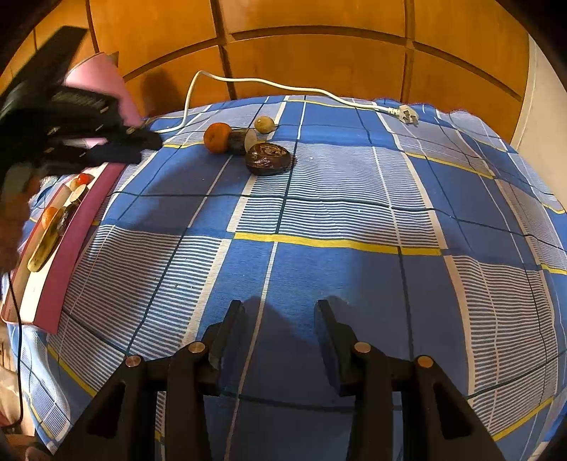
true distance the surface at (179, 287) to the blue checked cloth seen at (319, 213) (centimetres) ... 12.1
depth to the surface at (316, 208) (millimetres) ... 176
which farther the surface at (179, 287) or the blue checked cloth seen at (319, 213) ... blue checked cloth seen at (319, 213)
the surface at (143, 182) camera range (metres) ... 0.227
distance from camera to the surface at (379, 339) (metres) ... 0.108
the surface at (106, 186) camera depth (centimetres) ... 22.2
